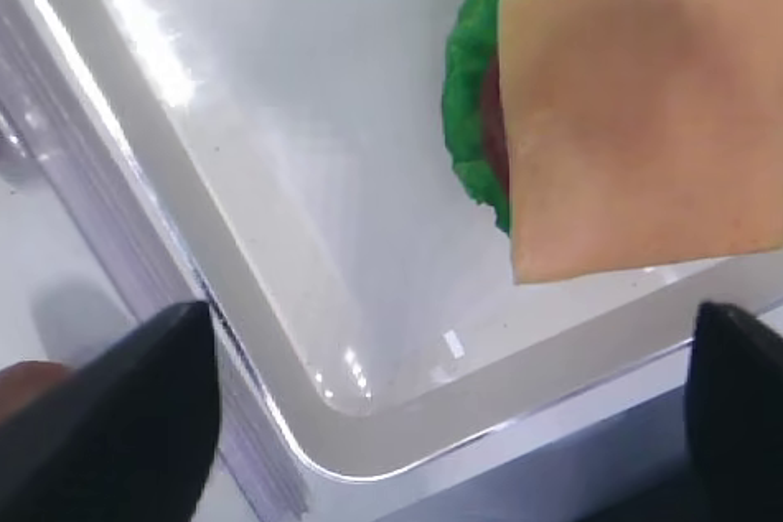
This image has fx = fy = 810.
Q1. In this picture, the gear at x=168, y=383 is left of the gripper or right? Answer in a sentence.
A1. No gear in view, so I can't say.

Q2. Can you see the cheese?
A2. yes

